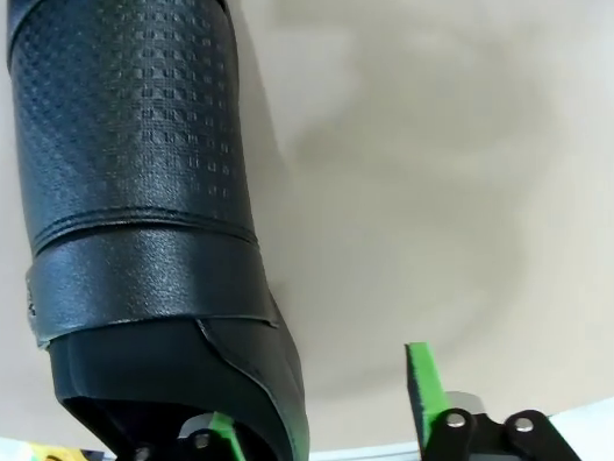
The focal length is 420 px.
### Along the optical axis, what's the offset from the surface at column 522, row 42 to the surface at column 586, row 354?
Options: 4.0 centimeters | 13.5 centimeters | 7.4 centimeters | 24.9 centimeters
7.4 centimeters

### Along the optical axis, what's the offset from the surface at column 484, row 107 to the surface at column 443, row 377?
Options: 1.8 centimeters | 3.4 centimeters | 6.4 centimeters
6.4 centimeters

### How far does the camera sit from the surface at column 1, row 206?
Options: 27.2 centimeters | 17.2 centimeters
17.2 centimeters

### How far off is the surface at column 541, row 130 from whoever took this picture?
Options: 24.5 centimeters | 15.7 centimeters
15.7 centimeters

### If I drew a straight line from the surface at column 1, row 206 to the surface at column 456, row 144, how long would it be?
Options: 5.6 centimeters | 41.6 centimeters | 21.4 centimeters | 11.0 centimeters
21.4 centimeters

### Tell me the distance from the camera to the surface at column 456, row 144.
Options: 27.0 centimeters | 16.1 centimeters
16.1 centimeters

